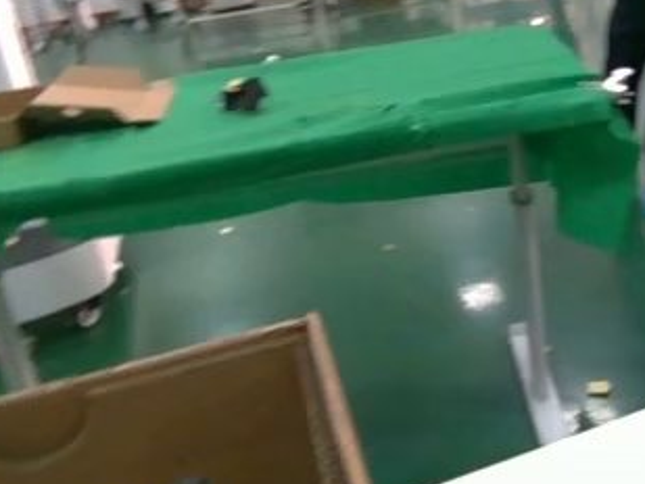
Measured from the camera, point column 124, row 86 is 149 cm away.
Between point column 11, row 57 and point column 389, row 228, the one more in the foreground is point column 11, row 57.
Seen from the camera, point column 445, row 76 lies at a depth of 128 cm.
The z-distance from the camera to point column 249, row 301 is 223 cm.
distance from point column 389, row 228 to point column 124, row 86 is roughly 115 cm
